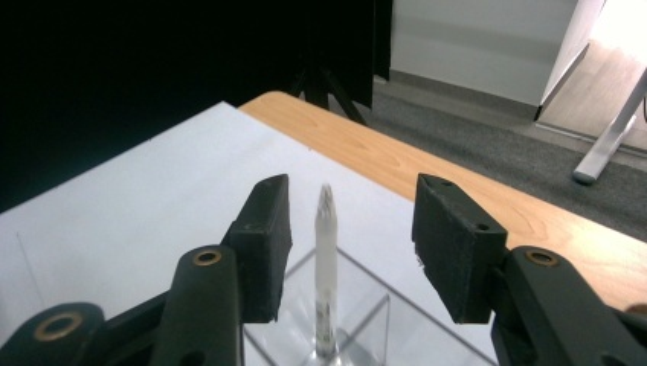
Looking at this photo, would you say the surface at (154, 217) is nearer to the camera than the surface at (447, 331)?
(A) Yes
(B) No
(B)

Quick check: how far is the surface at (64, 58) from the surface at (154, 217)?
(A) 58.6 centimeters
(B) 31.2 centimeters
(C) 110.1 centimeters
(A)

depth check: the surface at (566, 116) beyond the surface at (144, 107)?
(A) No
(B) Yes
(B)

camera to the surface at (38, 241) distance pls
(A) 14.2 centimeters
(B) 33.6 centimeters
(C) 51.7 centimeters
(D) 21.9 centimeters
(B)

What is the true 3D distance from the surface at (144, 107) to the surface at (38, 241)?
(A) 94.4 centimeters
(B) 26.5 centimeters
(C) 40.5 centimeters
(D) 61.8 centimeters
(D)

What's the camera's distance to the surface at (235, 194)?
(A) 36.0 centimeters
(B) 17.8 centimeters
(A)

